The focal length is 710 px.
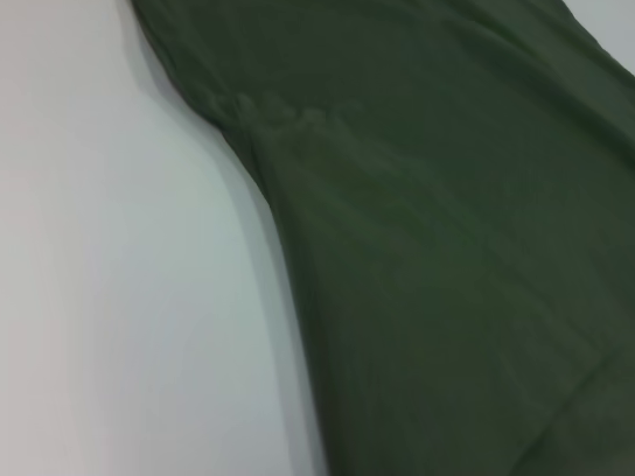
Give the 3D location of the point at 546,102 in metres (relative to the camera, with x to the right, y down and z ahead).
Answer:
(0.170, -0.101, 0.530)

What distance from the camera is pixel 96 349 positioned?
224mm

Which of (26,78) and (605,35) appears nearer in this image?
(26,78)

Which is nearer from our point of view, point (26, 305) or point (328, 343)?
point (26, 305)

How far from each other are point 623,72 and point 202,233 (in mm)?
526

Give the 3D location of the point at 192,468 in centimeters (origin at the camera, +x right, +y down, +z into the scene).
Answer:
(-3.7, 6.8, 21.2)

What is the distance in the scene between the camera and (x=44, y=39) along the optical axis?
32.3 centimetres

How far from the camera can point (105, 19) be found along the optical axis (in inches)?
14.02

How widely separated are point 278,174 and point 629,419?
189 millimetres

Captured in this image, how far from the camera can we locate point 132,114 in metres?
0.313

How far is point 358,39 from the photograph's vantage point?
46.8cm

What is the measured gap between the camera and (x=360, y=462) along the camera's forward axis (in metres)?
0.238

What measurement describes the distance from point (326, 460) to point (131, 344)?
7.4 cm

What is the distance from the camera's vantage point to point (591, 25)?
0.774m

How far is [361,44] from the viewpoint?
0.463 meters

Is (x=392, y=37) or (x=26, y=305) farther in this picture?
(x=392, y=37)

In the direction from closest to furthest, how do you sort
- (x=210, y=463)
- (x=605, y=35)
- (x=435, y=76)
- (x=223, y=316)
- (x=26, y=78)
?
(x=210, y=463) → (x=223, y=316) → (x=26, y=78) → (x=435, y=76) → (x=605, y=35)

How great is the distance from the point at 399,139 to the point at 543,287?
11.1 cm

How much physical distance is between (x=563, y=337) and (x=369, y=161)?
0.414 ft

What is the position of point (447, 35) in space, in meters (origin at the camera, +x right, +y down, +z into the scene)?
(0.099, -0.155, 0.544)

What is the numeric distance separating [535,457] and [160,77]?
237 millimetres

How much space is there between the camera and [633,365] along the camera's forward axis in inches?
13.65

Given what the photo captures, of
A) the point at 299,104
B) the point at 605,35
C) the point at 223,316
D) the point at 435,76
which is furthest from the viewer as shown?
the point at 605,35
